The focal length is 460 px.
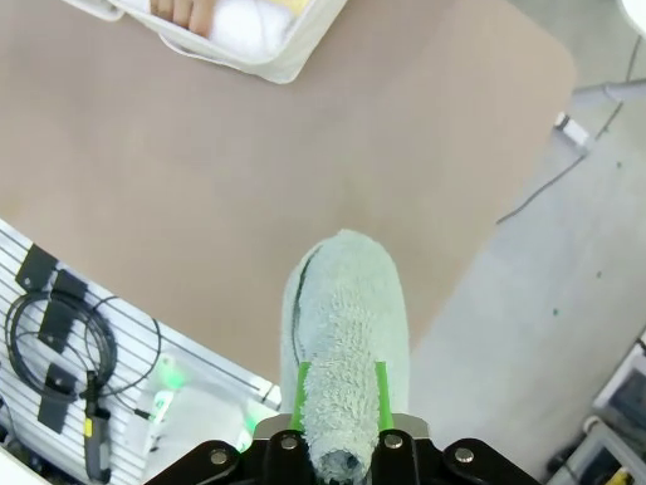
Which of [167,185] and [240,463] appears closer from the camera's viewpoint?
[240,463]

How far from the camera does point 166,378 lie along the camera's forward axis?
734 millimetres

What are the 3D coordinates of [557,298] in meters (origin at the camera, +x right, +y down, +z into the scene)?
(0.861, 0.197, 1.521)

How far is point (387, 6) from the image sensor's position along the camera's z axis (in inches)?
19.79

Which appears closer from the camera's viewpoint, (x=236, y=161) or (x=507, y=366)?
(x=236, y=161)

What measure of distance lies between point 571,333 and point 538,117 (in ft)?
4.344

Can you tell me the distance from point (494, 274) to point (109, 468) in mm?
1303

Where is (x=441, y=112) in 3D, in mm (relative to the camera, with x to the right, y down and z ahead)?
(143, -159, 528)

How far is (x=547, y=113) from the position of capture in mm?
527

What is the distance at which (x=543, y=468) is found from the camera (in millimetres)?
1671

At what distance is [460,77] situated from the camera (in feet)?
1.704

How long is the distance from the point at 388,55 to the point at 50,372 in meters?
0.783

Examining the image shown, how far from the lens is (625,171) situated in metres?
1.437

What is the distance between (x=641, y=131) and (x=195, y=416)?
1743 millimetres

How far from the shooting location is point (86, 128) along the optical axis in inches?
20.68

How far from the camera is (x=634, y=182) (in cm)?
144.4

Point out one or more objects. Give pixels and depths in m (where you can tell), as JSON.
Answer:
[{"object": "pale grey-teal cone towel", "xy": [346, 327]}, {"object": "white roll", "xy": [239, 27], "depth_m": 0.399}, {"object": "grey rack", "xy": [43, 359], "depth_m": 0.733}]

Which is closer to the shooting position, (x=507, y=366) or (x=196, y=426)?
(x=196, y=426)
